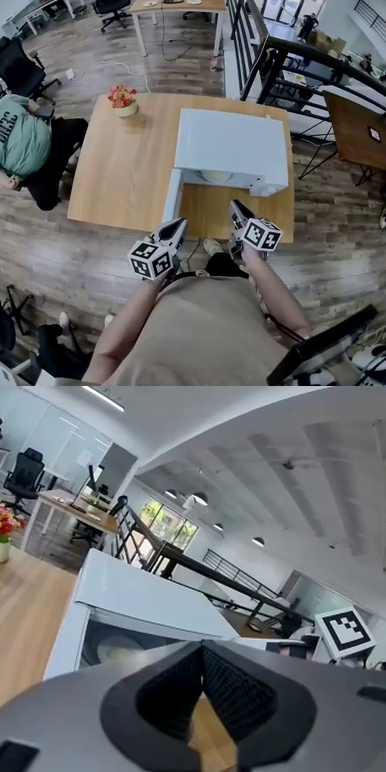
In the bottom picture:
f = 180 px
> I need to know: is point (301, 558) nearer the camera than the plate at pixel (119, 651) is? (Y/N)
N.
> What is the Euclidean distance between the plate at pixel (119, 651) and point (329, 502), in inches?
172.1
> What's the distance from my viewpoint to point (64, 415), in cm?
265.7
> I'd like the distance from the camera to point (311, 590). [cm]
511.4
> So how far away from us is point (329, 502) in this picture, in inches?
116.7
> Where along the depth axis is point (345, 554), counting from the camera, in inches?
167.1
